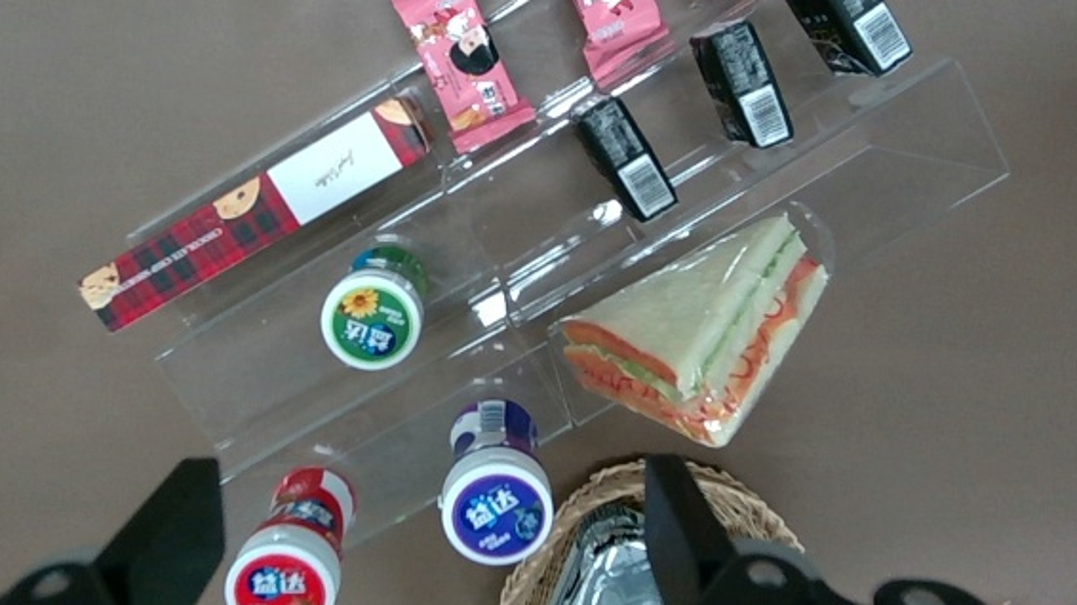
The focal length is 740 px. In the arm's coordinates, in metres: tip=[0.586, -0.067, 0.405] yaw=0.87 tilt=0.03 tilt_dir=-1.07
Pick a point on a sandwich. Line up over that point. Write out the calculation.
Sandwich: at (687, 345)
Where the gripper would land: (481, 199)
Offset right in the image ≈ 0.097 m
Offset up in the image ≈ -0.036 m
Image right, in the arm's axes = (cos(yaw), sin(yaw)) = (cos(0.87), sin(0.87)) = (0.645, 0.764)
Image up, in the arm's axes = (-sin(yaw), cos(yaw)) = (-0.764, 0.645)
Move = offset right · image right + offset up · image up = 0.097 · (0.645, 0.764) + (-0.036) · (-0.764, 0.645) = (0.090, 0.051) m
Target = tip + move = (0.586, -0.067) + (0.090, 0.051) = (0.676, -0.016) m
Distance to move = √(0.090² + 0.051²) = 0.103 m
Lined up before moving (within 0.02 m)? 0.103 ≥ 0.02, so no
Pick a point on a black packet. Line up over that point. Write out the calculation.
Black packet: at (843, 12)
Where the gripper would land: (481, 199)
Offset right in the image ≈ 0.205 m
Offset up in the image ≈ 0.119 m
Image right, in the arm's axes = (cos(yaw), sin(yaw)) = (cos(0.87), sin(0.87)) = (0.645, 0.764)
Image up, in the arm's axes = (-sin(yaw), cos(yaw)) = (-0.764, 0.645)
Move = offset right · image right + offset up · image up = 0.205 · (0.645, 0.764) + 0.119 · (-0.764, 0.645) = (0.041, 0.233) m
Target = tip + move = (0.586, -0.067) + (0.041, 0.233) = (0.627, 0.166) m
Distance to move = √(0.041² + 0.233²) = 0.237 m
Lined up before moving (within 0.02 m)? 0.237 ≥ 0.02, so no
